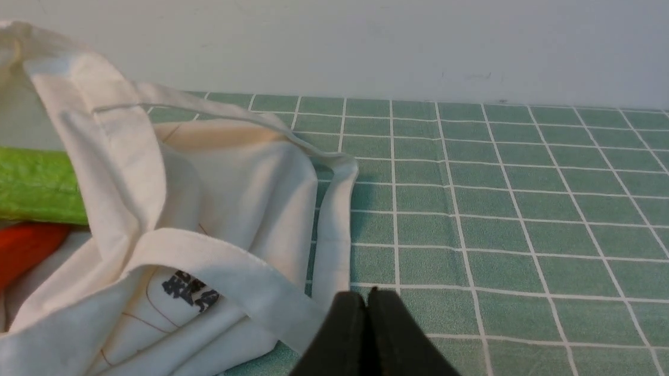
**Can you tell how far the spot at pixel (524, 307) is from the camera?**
32.0 cm

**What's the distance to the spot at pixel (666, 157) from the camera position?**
46.8 cm

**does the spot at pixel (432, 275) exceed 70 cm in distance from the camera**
No

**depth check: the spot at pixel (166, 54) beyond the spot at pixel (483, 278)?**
Yes

